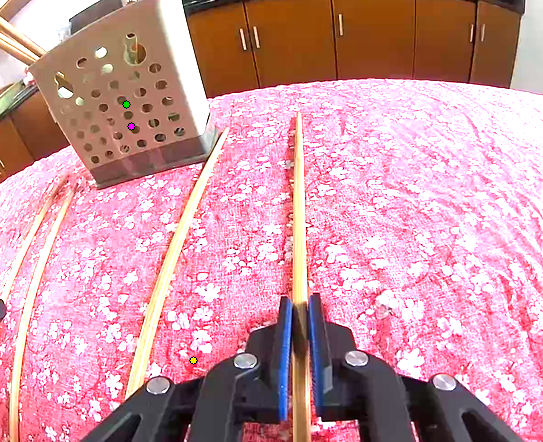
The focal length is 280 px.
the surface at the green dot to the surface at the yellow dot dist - 18.3 cm
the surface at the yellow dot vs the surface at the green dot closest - the surface at the yellow dot
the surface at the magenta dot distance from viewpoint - 20.0 cm
